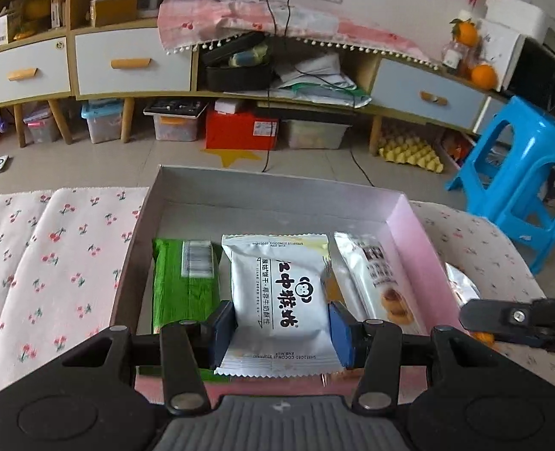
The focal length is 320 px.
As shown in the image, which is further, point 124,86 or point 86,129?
point 86,129

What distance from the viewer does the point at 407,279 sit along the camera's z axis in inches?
11.38

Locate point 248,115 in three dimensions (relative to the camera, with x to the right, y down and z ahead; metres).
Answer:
(-0.088, -0.336, 0.930)

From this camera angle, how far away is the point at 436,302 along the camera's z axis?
9.59 inches

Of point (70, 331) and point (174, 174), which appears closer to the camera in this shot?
point (70, 331)

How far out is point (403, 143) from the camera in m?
1.165

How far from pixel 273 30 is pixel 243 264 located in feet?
2.637

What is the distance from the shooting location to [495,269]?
322 mm

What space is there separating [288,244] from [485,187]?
924 millimetres

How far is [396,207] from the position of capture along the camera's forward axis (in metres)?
0.325

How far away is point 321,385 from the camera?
0.530 ft

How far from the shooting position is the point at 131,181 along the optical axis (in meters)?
0.827

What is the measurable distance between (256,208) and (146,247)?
0.119 meters

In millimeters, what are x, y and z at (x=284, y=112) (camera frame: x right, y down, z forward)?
(22, -345, 932)

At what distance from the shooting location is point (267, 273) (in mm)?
161

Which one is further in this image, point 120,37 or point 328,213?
point 120,37

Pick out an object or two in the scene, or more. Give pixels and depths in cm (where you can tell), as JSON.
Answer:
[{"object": "white snack packet", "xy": [281, 301], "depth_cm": 15.0}, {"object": "blue plastic stool", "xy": [526, 175], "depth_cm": 67.2}, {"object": "long clear-wrapped cake bar", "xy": [376, 276]}, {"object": "green packet", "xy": [185, 282], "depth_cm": 19.1}, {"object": "silvery packet", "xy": [460, 285]}, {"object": "pink box", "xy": [420, 238], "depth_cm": 27.9}]

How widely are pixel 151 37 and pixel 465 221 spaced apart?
33.31 inches
